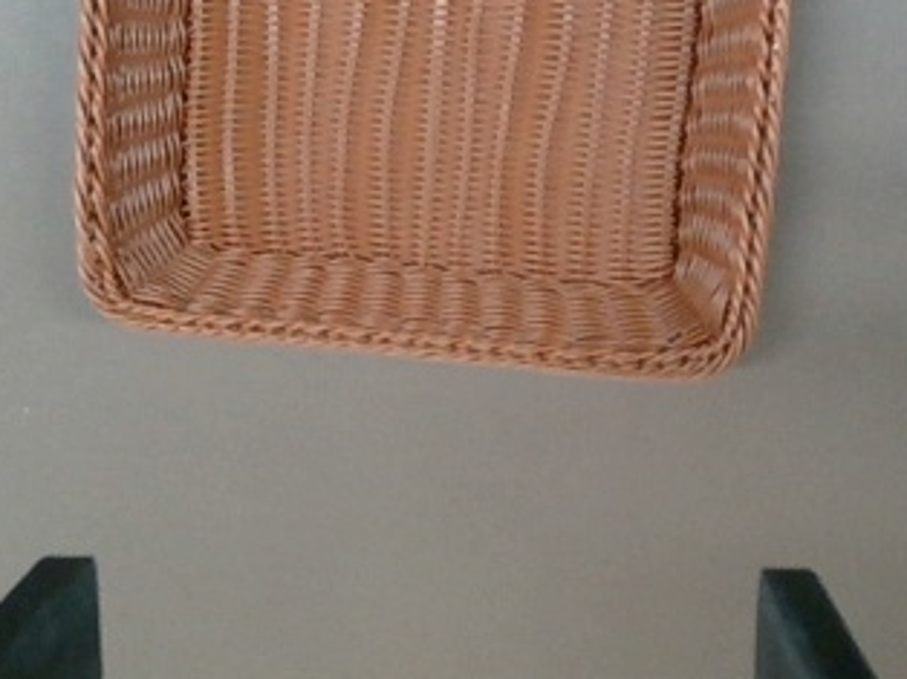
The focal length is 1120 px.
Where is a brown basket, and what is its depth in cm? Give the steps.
Location: (417, 105)
Opposite edges: (81, 78), (775, 135)
Apparent span = √((775 − 81)² + (135 − 78)²) = 696 px
Physical span ≈ 34.4 cm
Depth = focal length × physical span ÷ apparent span = 1120 × 34.4 ÷ 696 = 55.4 cm
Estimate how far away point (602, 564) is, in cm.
64.1
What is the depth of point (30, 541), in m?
0.654
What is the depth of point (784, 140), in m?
0.607
